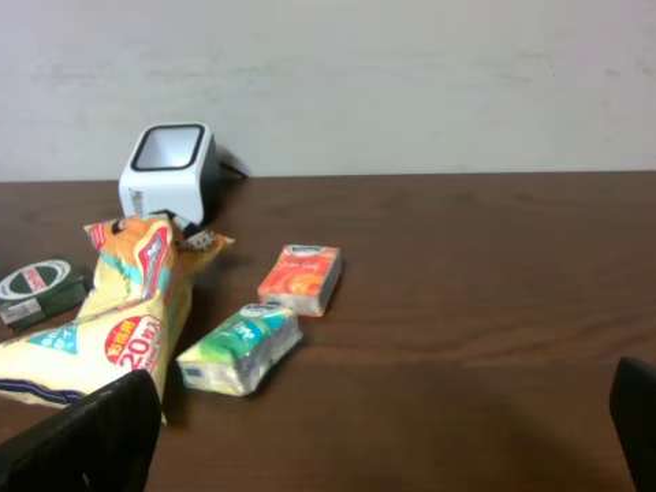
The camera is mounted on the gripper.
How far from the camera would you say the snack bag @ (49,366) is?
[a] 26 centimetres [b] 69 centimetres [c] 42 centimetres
a

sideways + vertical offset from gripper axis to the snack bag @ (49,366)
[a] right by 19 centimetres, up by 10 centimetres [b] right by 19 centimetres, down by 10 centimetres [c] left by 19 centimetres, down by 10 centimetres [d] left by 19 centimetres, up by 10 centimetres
c

